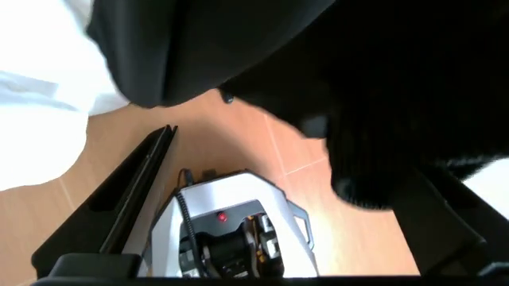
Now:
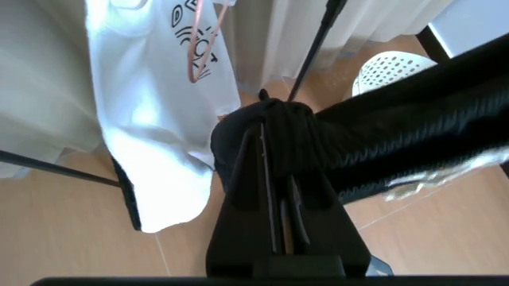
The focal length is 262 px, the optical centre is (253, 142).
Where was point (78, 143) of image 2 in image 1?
out of view
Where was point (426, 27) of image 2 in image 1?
out of view
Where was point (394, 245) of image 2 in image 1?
[316, 190]
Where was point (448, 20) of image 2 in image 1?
out of view
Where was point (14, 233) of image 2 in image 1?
out of view
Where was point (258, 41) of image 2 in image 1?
out of view
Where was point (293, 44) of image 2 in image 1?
out of view
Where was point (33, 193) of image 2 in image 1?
out of view
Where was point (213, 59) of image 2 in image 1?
out of view
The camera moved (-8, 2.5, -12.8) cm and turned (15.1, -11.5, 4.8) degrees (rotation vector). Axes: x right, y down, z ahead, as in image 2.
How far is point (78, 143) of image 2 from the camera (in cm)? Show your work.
Match in image 1: out of view, so can't triangulate
Estimated depth ~ 107.1 cm
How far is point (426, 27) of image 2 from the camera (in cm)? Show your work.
Match in image 1: out of view, so can't triangulate
Estimated depth ~ 140.6 cm
